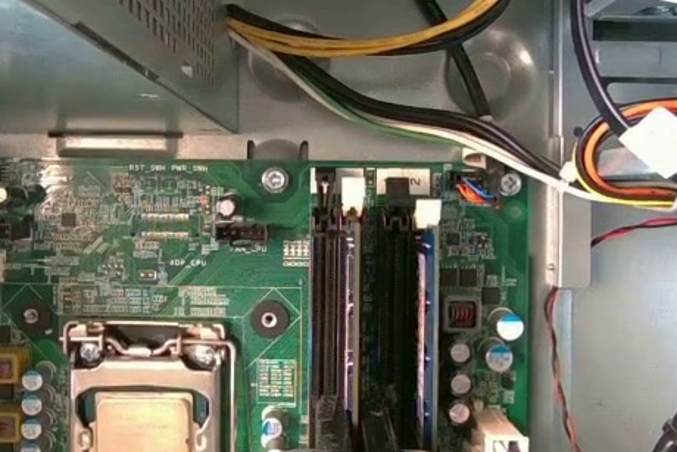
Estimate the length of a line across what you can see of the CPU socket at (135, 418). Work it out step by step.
Actual size ≈ 5.0 cm
Edges: (70, 421), (234, 414)
Size in pixels = √((234 − 70)² + (421 − 414)²) = 164 px
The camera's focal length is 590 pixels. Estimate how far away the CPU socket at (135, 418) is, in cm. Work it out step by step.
Distance from the camera = focal length × actual size ÷ size in pixels = 590 × 5.0 ÷ 164 = 18.0 cm
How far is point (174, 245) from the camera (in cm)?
18.2
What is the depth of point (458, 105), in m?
0.189
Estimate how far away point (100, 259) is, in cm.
18.2
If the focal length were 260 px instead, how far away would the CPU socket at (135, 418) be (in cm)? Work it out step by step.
Distance from the camera = focal length × actual size ÷ size in pixels = 260 × 5.0 ÷ 164 = 7.9 cm
